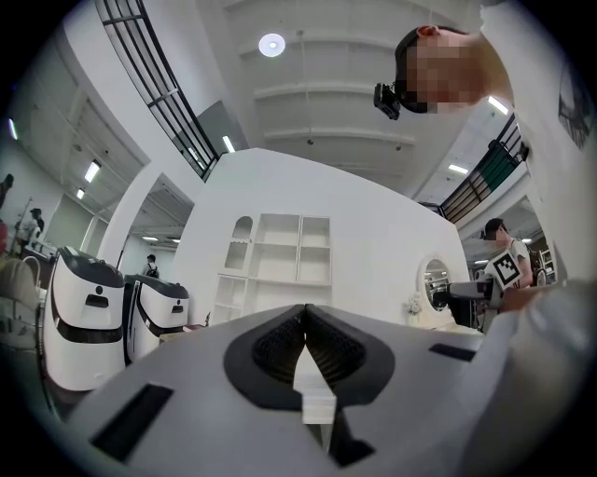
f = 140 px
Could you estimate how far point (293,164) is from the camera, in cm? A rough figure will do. 213
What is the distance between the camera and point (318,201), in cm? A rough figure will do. 175
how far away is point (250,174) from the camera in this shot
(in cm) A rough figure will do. 213
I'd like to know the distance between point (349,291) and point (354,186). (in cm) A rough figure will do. 136
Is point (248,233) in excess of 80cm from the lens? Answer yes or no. Yes
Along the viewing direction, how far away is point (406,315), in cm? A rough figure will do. 112
